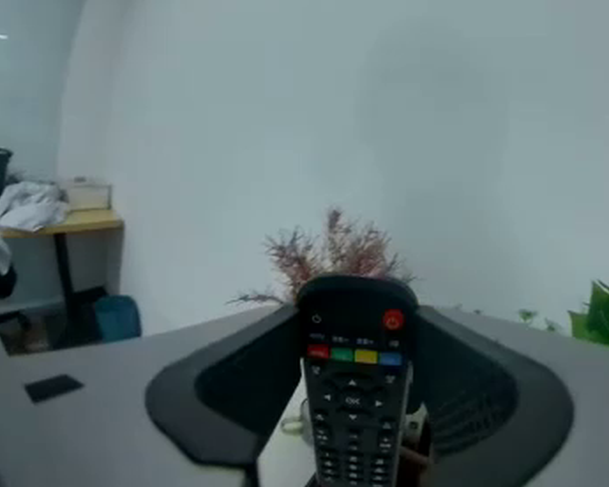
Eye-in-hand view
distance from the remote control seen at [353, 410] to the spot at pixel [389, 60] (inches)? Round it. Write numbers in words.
Nineteen inches.
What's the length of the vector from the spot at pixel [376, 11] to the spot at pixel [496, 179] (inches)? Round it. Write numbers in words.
Fifteen inches.
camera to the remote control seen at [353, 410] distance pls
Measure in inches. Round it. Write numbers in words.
Four inches.
